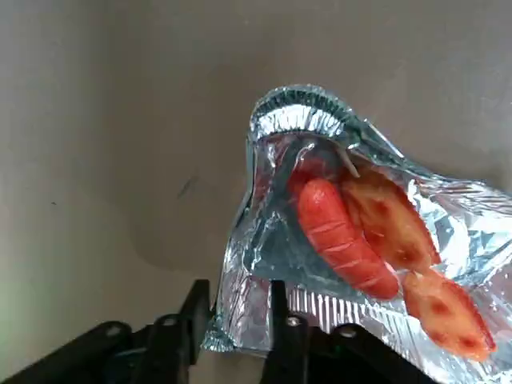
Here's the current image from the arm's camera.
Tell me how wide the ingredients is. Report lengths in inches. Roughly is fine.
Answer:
1 inch
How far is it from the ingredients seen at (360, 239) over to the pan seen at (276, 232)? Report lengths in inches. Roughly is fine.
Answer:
2 inches
